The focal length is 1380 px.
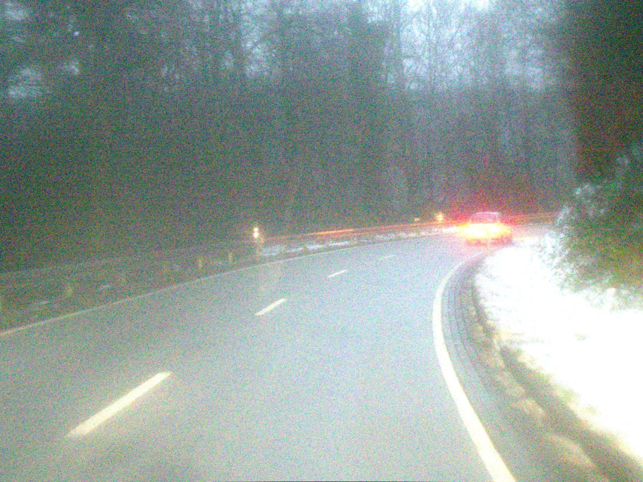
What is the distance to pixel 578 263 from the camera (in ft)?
109

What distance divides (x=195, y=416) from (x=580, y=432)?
3100mm

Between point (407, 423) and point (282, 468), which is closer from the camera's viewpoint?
point (282, 468)

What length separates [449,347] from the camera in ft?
54.5

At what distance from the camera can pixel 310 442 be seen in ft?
31.8

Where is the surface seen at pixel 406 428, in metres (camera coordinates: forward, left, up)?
(10.51, -0.65, -1.43)

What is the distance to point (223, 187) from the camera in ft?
167

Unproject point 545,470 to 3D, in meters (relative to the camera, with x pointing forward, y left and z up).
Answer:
(9.00, -1.47, -1.49)

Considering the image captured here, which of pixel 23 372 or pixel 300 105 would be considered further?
pixel 300 105

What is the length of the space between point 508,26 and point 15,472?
33.3m

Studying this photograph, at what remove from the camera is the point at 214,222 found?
5156 cm

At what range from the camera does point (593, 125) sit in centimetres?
4723

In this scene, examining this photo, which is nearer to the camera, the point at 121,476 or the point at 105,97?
the point at 121,476

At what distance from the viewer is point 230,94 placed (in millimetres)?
58397

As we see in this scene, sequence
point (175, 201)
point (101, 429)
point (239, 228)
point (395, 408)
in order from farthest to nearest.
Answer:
point (239, 228), point (175, 201), point (395, 408), point (101, 429)

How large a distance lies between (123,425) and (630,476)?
13.8 ft

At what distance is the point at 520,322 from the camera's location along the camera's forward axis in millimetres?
18479

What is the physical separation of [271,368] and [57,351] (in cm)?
323

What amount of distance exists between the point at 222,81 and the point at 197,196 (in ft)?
17.2

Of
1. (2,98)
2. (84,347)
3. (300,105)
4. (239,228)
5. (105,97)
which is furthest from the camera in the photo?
(300,105)

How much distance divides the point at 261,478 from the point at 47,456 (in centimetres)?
164

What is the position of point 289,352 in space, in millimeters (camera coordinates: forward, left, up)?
(16029, 376, -1291)

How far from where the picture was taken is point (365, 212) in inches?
2896
